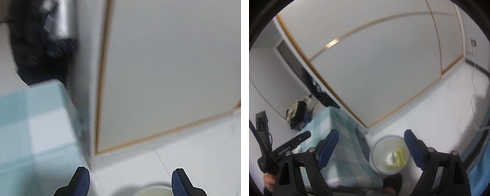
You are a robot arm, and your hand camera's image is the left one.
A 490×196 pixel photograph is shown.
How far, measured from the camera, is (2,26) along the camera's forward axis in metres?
1.65

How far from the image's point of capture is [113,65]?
1.150 ft

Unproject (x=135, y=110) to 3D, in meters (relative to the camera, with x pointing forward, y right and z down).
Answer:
(0.499, 0.042, 0.037)

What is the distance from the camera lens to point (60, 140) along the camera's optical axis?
257mm

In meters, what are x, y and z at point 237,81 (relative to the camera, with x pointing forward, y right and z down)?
(0.637, 0.493, -0.091)

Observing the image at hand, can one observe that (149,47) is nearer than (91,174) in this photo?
Yes

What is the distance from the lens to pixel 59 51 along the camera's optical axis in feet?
1.31

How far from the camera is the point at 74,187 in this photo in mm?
87

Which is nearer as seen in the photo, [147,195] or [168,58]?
[168,58]

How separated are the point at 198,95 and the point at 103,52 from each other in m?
0.41

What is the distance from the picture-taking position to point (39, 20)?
0.37 metres

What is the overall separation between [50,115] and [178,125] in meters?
0.55

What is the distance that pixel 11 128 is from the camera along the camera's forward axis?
260 mm

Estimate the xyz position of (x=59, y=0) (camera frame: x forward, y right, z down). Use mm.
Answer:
(325, -130, -216)

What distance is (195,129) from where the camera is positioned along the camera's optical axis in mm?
816

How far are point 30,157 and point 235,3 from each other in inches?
21.47

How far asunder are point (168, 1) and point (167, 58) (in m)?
0.14

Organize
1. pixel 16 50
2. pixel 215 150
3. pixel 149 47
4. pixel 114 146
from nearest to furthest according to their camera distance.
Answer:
pixel 149 47
pixel 16 50
pixel 114 146
pixel 215 150

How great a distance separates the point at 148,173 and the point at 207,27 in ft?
1.92

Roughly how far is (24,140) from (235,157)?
973mm

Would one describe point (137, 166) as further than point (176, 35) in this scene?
Yes

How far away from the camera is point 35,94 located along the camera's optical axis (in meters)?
0.32

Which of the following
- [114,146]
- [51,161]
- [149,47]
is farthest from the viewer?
[114,146]
